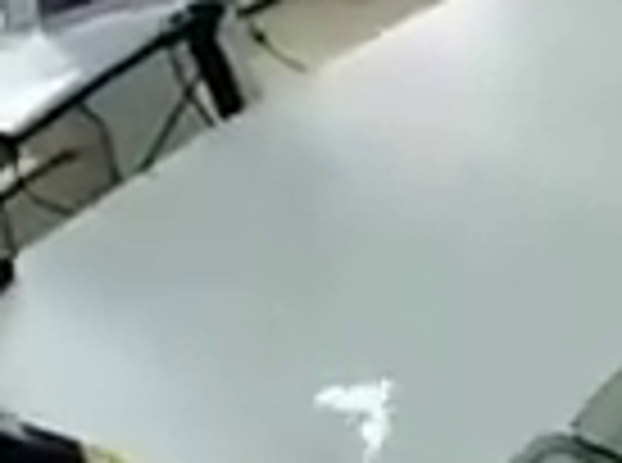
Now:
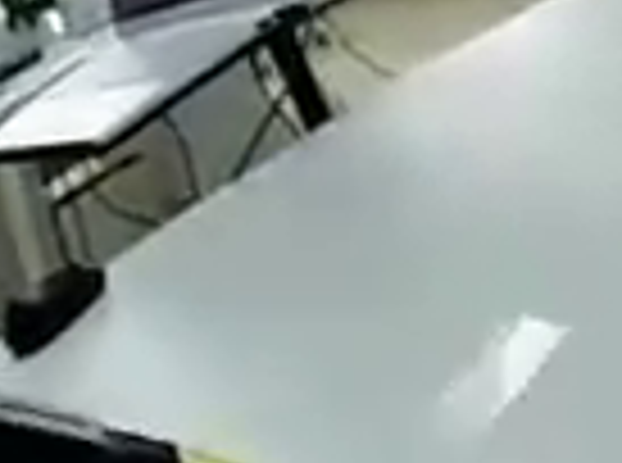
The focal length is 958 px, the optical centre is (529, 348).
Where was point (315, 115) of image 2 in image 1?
[229, 105]
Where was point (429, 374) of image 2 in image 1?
[301, 353]
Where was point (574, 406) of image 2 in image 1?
[430, 382]
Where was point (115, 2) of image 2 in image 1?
out of view
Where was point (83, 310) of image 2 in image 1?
out of view
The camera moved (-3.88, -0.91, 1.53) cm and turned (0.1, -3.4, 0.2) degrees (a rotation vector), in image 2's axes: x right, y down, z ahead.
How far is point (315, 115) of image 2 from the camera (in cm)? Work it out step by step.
Match in image 1: (229, 105)
Lens distortion: too large to triangulate
Estimated depth: about 109.7 cm
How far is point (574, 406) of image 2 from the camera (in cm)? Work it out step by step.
Match in image 1: (430, 382)
Lens distortion: small
Corrected for the turn = (430, 382) rotated by (-0.1, 3.4, -0.2) degrees = (487, 384)
Parallax in x = 487 - 574 = -87 px
Pixels from centre = 487 - 529 = -42 px
Depth = (focal length * move right - pixels from centre * move ahead) / parallax = (958 * (-3.88) - (-42) * 1.53) / (-87) = (-3717.04 - (-64.26)) / (-87) = -3652.78 / (-87) = 42.0 cm
